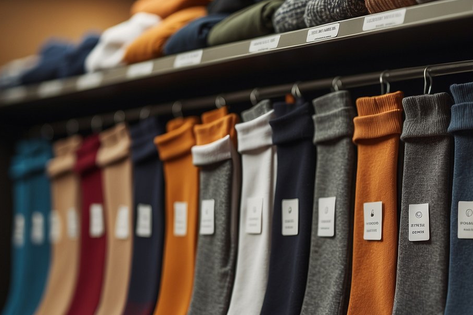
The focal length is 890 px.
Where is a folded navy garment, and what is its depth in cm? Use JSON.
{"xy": [192, 35], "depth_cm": 143.8}
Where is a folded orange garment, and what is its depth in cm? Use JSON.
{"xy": [160, 35], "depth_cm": 151.7}
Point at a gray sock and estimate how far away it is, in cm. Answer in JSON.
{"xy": [421, 254], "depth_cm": 117.9}
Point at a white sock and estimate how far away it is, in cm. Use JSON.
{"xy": [250, 243], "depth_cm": 136.0}
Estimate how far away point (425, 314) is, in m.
1.160
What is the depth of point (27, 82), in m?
1.817
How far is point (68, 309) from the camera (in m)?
1.651
